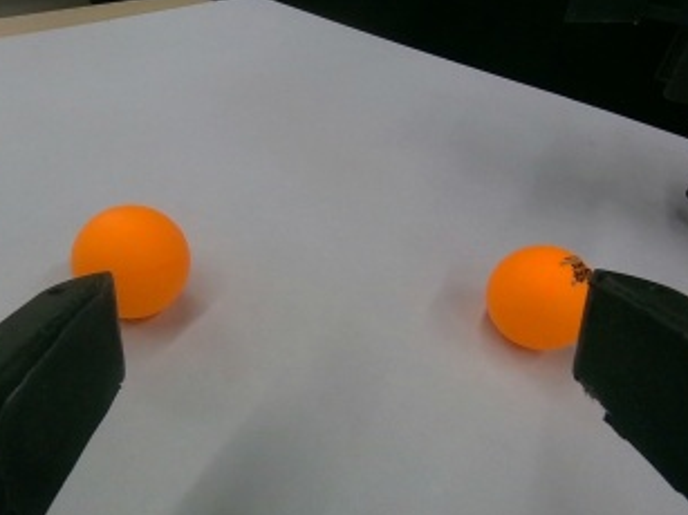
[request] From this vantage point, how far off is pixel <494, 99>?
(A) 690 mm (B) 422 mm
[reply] (B)
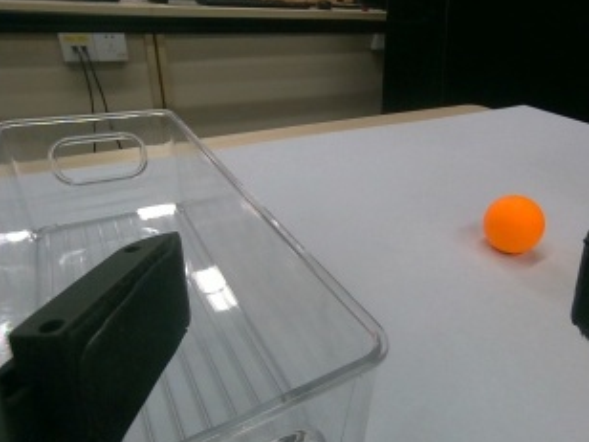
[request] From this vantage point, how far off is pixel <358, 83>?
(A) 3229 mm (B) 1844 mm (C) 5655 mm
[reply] (B)
